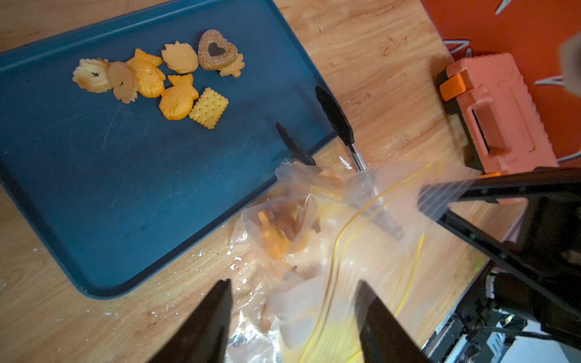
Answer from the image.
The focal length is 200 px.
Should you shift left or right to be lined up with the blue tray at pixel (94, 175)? Left.
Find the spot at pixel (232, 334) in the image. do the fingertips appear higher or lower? Higher.
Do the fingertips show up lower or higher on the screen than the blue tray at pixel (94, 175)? Lower.
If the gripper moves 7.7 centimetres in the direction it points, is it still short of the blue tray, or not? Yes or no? Yes.
